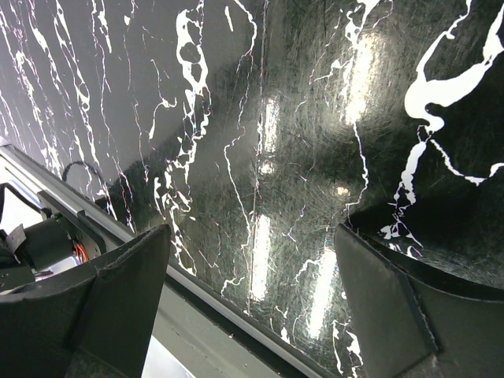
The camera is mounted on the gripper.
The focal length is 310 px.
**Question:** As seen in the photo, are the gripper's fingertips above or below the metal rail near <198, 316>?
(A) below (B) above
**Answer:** (B) above

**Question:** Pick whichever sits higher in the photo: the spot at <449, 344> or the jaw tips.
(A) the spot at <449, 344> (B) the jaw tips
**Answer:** (B) the jaw tips

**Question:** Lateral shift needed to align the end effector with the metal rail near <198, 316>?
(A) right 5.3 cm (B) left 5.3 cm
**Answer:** (B) left 5.3 cm

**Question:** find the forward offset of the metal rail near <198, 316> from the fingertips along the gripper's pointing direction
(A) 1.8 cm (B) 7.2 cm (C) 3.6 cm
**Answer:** (A) 1.8 cm

